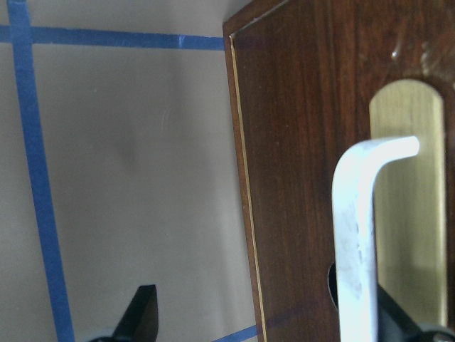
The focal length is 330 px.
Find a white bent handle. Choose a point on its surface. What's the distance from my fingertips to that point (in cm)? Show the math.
Where the fingertips would meet: pixel (255, 290), depth ≈ 16.0 cm
White bent handle: pixel (356, 234), depth ≈ 12.0 cm
Forward = object depth - fingertip depth = 12.0 - 16.0 = -4.0 cm
Right of the fingertips ≈ 3.4 cm
Down from the fingertips ≈ -3.5 cm
Distance = sqrt(forward^2 + right^2 + down^2) = sqrt((-4.0)^2 + 3.4^2 + (-3.5)^2) = 6.3 cm
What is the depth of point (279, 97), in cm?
20.8
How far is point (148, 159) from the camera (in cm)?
23.8
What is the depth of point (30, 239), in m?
0.208
